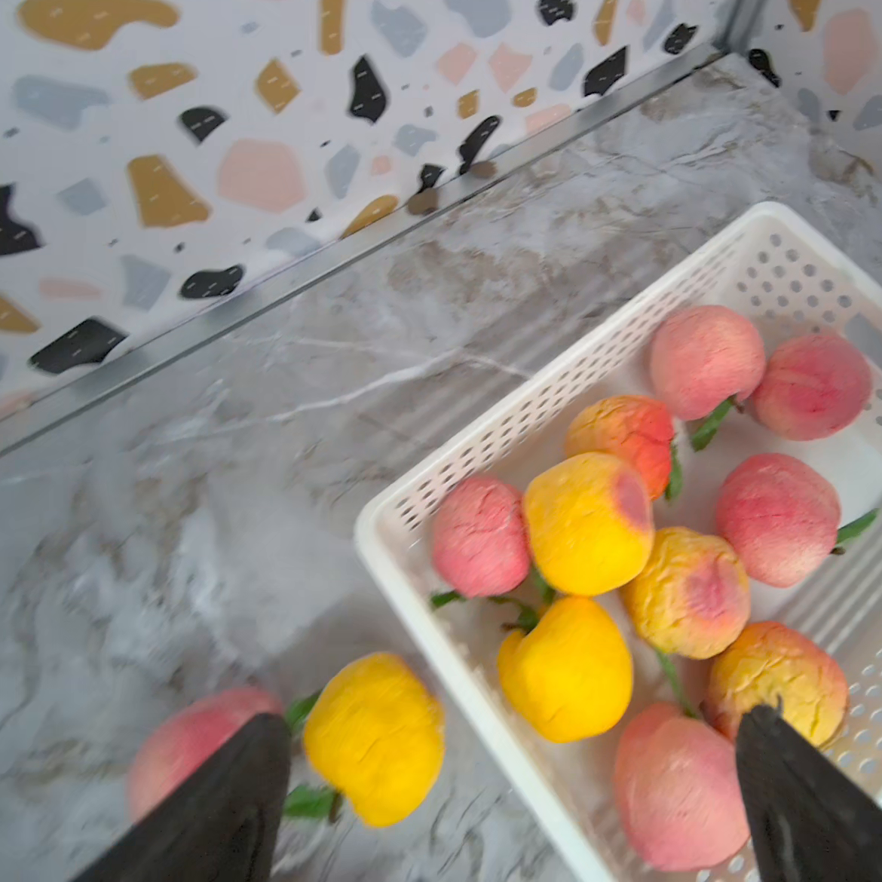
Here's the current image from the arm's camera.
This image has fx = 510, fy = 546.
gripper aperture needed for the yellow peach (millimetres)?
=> 70 mm
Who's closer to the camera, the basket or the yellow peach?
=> the yellow peach
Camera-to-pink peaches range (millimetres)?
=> 232 mm
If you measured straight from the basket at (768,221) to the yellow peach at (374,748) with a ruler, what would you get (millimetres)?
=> 373 mm
